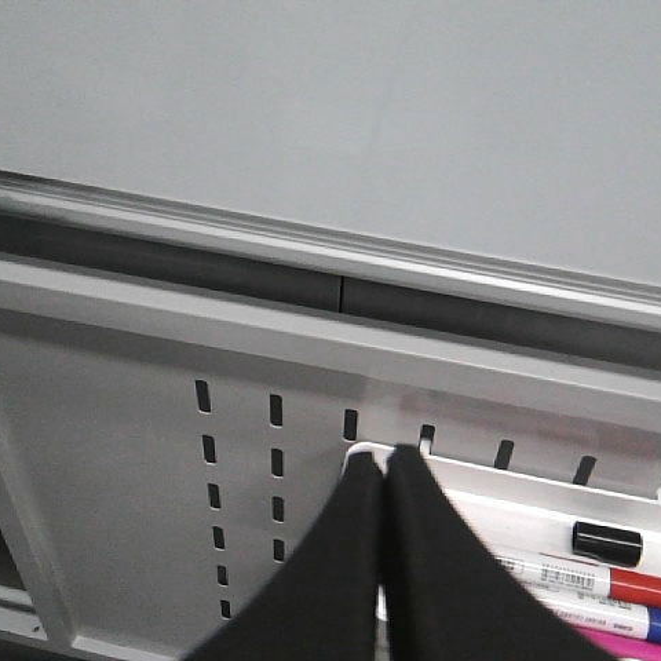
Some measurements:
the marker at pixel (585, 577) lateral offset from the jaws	9.6 centimeters right
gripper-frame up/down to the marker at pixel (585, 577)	15.9 centimeters down
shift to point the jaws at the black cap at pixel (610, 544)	11.2 centimeters right, then 15.3 centimeters down
